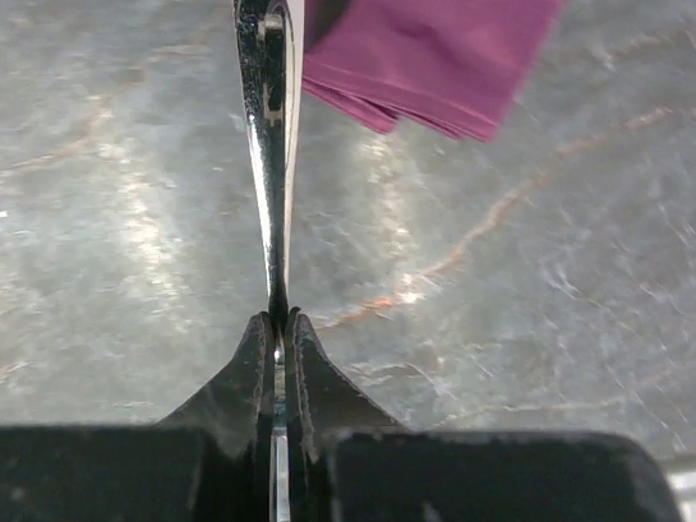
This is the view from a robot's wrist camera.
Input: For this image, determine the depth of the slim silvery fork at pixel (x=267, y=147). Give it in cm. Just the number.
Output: 12.3
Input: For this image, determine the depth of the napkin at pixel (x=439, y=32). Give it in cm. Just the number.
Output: 17.7
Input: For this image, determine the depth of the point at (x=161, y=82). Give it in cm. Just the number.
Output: 19.4
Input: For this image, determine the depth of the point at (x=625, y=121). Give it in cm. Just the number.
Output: 21.2
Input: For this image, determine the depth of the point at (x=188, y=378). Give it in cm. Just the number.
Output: 24.7
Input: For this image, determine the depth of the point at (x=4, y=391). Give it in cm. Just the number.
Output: 24.4
